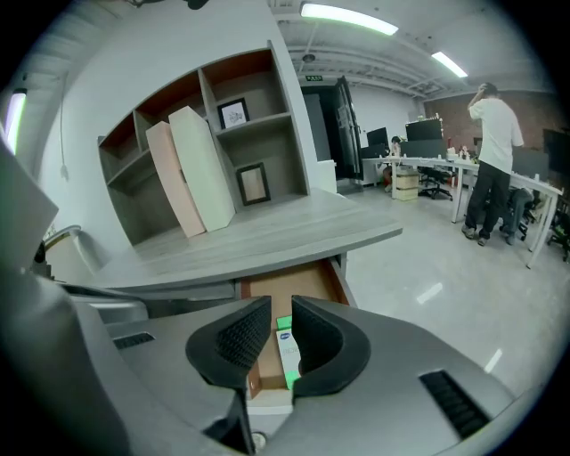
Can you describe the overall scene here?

A gripper reaches toward an open drawer under a desk in a bright office. The desk has shelves holding picture frames, with two tall pale objects standing in front of them. In the background, a person in a white top stands near more desks with monitors.

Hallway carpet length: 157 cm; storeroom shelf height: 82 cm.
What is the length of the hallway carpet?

157 cm

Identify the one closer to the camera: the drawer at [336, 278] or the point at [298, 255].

the point at [298, 255]

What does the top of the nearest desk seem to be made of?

Wood or a wood-look laminate

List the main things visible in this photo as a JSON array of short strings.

["gripper", "desk with shelves", "open drawer", "green and white box", "two tall pale boxy objects", "two picture frames", "standing person", "office desks", "monitors", "office chair", "open door", "ceiling lights"]

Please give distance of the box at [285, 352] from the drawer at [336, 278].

16 centimeters

